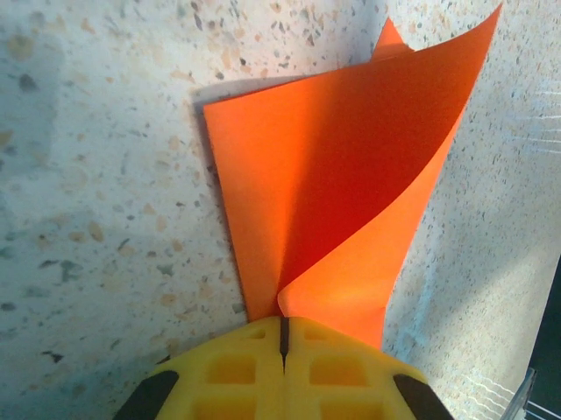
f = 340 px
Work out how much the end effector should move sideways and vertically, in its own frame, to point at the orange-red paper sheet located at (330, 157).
11 millimetres to the right / 46 millimetres up
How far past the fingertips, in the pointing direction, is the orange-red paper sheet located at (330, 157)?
13 millimetres
